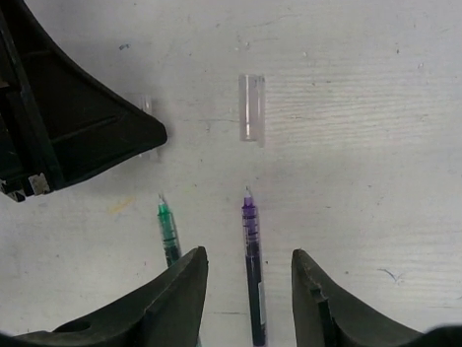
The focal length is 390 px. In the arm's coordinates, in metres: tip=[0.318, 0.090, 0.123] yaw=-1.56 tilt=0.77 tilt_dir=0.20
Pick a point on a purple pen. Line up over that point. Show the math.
Purple pen: at (249, 210)
Spot straight below the gripper: (284, 219)
Offset right in the picture: about -0.022 m
Offset up in the picture: about 0.006 m
Picture right, in the arm's axes = (cos(yaw), sin(yaw)) = (cos(-1.56), sin(-1.56)) = (0.011, -1.000)
Picture up, in the arm's axes = (-sin(yaw), cos(yaw)) = (1.000, 0.011)
Move = offset right * picture right + offset up * picture up = -0.022 * (0.011, -1.000) + 0.006 * (1.000, 0.011) = (0.006, 0.022) m
Target = tip + move = (0.318, 0.090) + (0.006, 0.022) = (0.324, 0.112) m
Length of the move = sqrt(0.006^2 + 0.022^2) = 0.023 m
Already lined up (within 0.02 m)? 0.023 >= 0.02, so no
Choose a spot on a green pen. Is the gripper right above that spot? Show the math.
Green pen: at (166, 220)
Spot straight below the gripper: (284, 219)
Offset right in the picture: about -0.081 m
Offset up in the picture: about -0.003 m
Picture right, in the arm's axes = (cos(yaw), sin(yaw)) = (cos(-1.56), sin(-1.56)) = (0.011, -1.000)
Picture up, in the arm's axes = (-sin(yaw), cos(yaw)) = (1.000, 0.011)
Move = offset right * picture right + offset up * picture up = -0.081 * (0.011, -1.000) + (-0.003) * (1.000, 0.011) = (-0.004, 0.081) m
Target = tip + move = (0.318, 0.090) + (-0.004, 0.081) = (0.314, 0.171) m
Length of the move = sqrt((-0.004)^2 + 0.081^2) = 0.081 m
Lined up (within 0.02 m)? 0.081 >= 0.02, so no
